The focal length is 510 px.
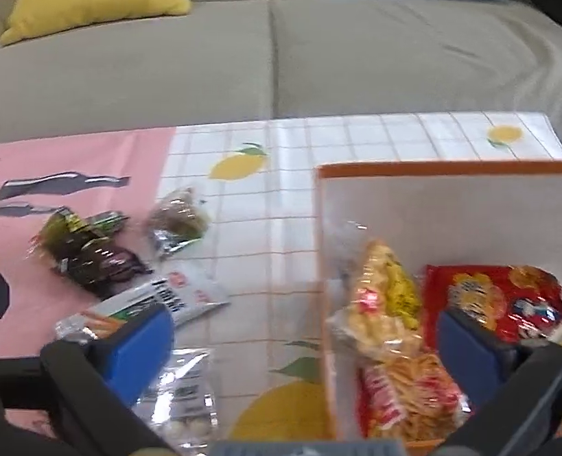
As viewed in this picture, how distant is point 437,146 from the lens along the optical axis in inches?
23.00

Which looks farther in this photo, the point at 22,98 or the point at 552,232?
the point at 22,98

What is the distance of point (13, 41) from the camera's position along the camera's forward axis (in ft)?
3.23

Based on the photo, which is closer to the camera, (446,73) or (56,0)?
(446,73)

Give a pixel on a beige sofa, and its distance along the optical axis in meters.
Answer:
[246, 58], 0.826 meters

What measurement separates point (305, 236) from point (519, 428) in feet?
1.34

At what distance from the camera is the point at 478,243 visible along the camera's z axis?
39.2cm

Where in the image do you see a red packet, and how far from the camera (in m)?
[504,295], 0.361 m

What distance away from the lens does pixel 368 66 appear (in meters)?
0.76

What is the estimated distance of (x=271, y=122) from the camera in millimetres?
649

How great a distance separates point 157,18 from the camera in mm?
973

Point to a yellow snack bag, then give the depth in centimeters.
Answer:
(383, 299), 32.2 centimeters

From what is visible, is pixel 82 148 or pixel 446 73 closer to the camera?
pixel 82 148

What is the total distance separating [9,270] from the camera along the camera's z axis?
45.0cm

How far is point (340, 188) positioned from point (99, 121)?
46.0 centimetres

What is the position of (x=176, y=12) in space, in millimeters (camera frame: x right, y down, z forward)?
(-221, -444, 987)

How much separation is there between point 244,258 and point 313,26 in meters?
0.61

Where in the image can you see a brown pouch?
(178, 219)

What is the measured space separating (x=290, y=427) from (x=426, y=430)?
93 mm

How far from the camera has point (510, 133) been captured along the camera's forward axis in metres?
0.60

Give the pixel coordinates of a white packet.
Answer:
(171, 299)

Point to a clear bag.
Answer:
(184, 398)

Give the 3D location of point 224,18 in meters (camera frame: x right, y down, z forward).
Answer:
(-0.117, -0.420, 0.976)
